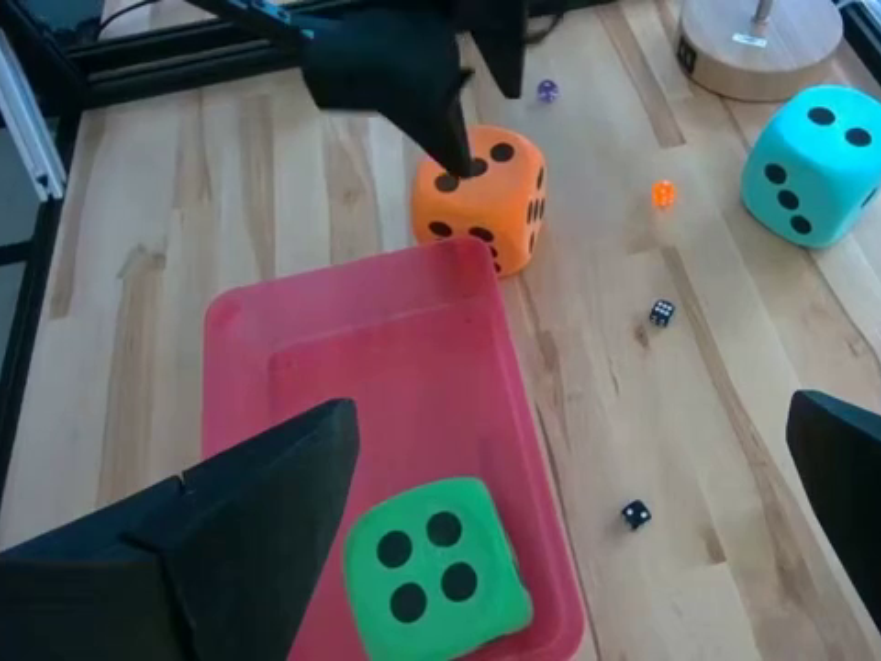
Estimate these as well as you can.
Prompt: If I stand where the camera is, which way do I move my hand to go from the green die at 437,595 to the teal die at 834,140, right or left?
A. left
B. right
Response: B. right

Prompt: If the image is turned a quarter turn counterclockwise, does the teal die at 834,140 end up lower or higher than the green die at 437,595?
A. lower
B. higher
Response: B. higher

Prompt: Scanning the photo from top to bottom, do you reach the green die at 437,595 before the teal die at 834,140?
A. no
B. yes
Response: A. no

